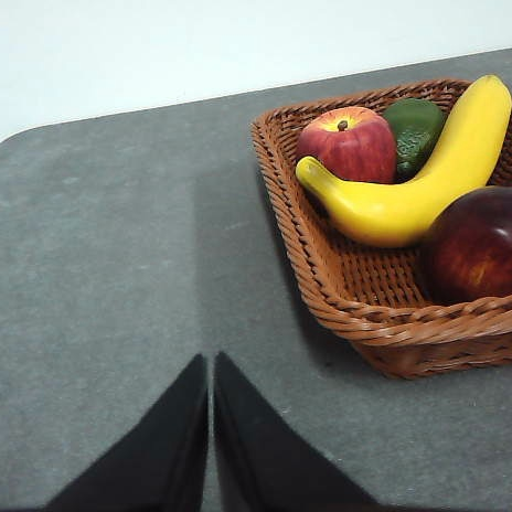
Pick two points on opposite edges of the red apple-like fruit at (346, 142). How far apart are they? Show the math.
Actual size ≈ 6.4 cm
Endpoints: (299, 138), (395, 147)
Size in the image = √((395 - 299)² + (147 - 138)²) = 96 px
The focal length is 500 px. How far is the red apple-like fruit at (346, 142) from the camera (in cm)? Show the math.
Depth = focal length × actual size / size in the image = 500 × 6.4 / 96 = 33.3 cm
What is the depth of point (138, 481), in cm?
7.2
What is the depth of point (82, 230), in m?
0.43
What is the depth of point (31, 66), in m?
0.66
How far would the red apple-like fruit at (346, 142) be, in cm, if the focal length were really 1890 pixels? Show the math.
Depth = focal length × actual size / size in the image = 1890 × 6.4 / 96 = 126.0 cm
